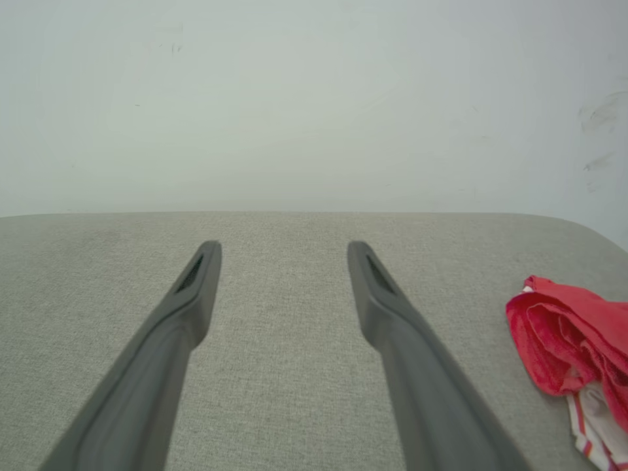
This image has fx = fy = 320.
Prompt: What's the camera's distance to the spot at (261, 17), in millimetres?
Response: 531

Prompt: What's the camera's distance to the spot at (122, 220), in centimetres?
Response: 50.2

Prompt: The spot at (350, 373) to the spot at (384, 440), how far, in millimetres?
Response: 51

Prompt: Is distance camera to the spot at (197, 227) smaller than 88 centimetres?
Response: Yes

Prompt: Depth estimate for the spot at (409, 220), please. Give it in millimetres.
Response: 480

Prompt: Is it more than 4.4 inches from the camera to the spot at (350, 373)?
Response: Yes

